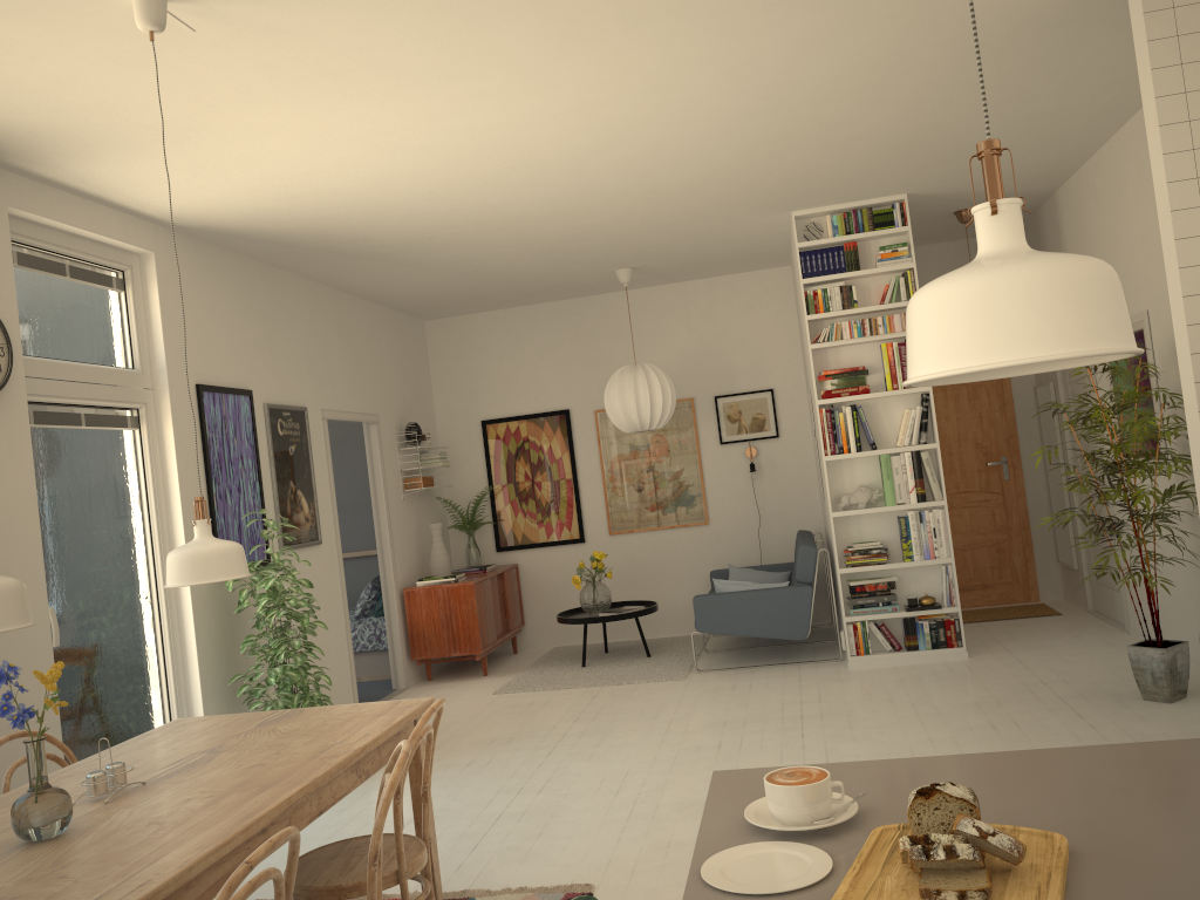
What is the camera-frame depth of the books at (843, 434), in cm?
662.1
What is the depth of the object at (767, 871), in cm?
132.1
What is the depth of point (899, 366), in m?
6.567
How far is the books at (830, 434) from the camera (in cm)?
664.4
